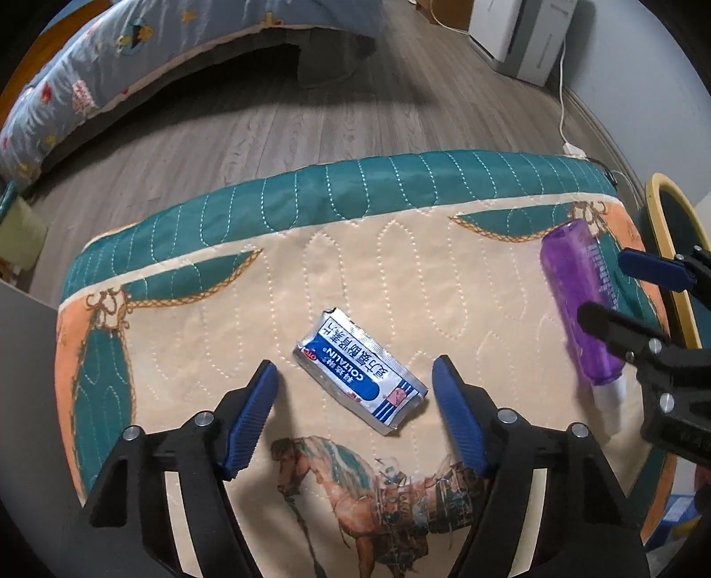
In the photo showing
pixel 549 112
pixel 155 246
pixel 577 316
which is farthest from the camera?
pixel 549 112

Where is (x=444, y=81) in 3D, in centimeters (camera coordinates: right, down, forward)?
(25.5, -61.6, 58.5)

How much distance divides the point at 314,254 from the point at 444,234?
0.067m

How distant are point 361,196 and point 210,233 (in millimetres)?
84

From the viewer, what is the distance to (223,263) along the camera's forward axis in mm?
129

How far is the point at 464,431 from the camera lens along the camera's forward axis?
77mm

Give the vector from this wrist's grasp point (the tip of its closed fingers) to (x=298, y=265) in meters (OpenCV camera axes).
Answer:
(-0.028, -0.048, 0.000)

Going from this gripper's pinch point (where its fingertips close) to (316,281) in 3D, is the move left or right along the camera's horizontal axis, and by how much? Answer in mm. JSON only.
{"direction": "left", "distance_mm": 19}

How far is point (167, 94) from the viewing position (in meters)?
0.620

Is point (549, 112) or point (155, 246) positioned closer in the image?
point (155, 246)

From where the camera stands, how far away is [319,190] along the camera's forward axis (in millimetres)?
137

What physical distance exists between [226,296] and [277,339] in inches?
1.38

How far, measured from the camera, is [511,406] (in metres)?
0.113

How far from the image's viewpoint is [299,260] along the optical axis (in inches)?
5.16

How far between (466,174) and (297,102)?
1.958ft

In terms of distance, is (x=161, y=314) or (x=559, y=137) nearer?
(x=161, y=314)

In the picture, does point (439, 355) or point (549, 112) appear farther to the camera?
point (549, 112)

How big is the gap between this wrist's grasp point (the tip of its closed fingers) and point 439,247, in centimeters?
7.2

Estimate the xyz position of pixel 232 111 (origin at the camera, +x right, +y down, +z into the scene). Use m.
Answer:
(-0.318, -0.469, 0.538)

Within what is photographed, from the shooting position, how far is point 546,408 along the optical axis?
11.0cm

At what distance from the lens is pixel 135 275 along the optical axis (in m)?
0.125

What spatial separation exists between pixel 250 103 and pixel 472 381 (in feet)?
2.496

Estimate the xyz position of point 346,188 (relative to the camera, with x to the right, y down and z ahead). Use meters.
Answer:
(-0.005, -0.056, 0.137)

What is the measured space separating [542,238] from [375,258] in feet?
0.334

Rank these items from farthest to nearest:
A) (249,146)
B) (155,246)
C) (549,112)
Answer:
(549,112) → (249,146) → (155,246)

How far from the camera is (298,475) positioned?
0.347ft

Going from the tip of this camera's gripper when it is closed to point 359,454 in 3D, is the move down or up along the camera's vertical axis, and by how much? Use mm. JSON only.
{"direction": "down", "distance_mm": 38}
